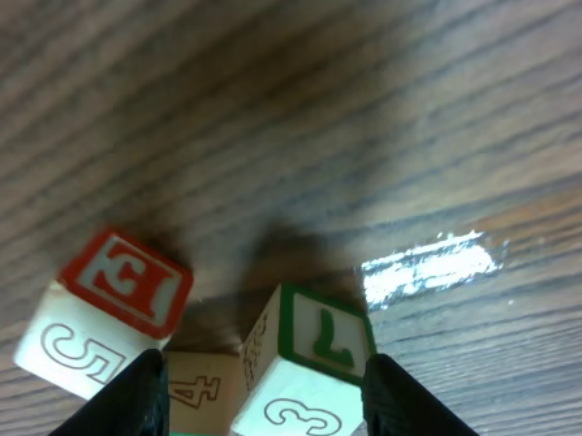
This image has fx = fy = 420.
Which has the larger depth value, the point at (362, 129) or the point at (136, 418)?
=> The point at (362, 129).
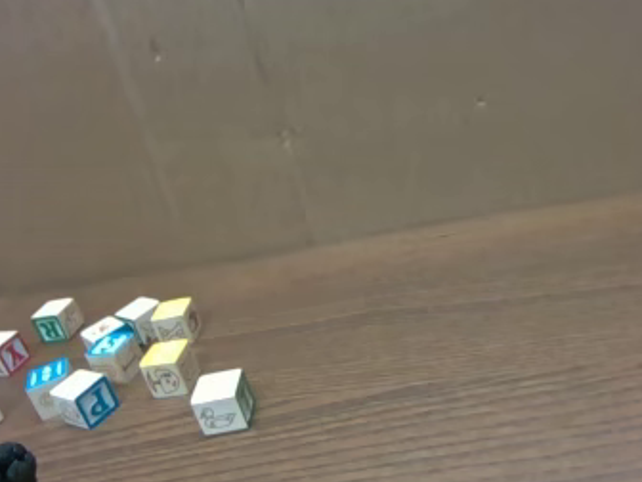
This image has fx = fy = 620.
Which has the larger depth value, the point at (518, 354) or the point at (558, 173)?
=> The point at (558, 173).
